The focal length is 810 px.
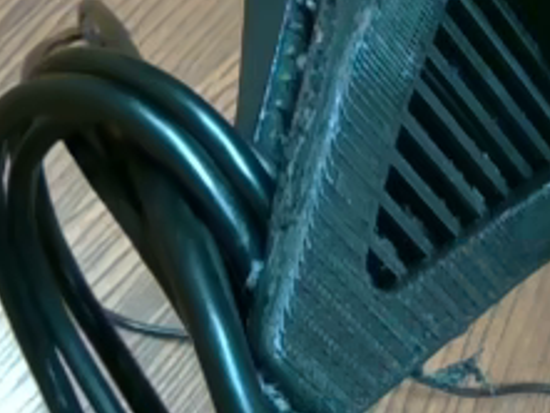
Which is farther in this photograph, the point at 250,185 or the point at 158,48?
the point at 158,48

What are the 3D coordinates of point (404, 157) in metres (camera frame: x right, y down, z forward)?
(0.016, -0.006, 0.098)

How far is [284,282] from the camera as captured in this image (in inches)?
3.43

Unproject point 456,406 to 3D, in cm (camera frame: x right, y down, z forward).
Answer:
(10.0, 11.1, 44.3)

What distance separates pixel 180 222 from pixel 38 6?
45.6cm

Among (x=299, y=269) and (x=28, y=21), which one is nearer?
(x=299, y=269)

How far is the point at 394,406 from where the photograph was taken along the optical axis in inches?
17.12

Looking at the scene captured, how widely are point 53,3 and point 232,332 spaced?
468mm

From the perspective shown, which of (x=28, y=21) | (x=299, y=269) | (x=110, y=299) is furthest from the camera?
(x=28, y=21)

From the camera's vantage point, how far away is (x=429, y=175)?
99 mm

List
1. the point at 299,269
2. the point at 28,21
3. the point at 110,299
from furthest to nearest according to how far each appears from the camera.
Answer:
the point at 28,21 → the point at 110,299 → the point at 299,269

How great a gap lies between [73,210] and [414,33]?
37.6 centimetres

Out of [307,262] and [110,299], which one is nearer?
[307,262]

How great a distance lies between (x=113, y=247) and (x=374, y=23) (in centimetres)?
36.6

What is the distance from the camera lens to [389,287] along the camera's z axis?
0.094 meters

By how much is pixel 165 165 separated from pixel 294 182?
15 millimetres

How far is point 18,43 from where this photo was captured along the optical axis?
0.491 metres

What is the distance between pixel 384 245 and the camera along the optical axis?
0.095 m

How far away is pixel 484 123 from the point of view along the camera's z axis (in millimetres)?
102

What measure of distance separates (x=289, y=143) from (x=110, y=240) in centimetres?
36.0

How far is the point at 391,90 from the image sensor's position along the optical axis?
0.092 m

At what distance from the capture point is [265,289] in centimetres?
8.8

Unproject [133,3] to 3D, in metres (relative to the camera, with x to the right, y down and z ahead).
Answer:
(-0.092, -0.131, 0.528)
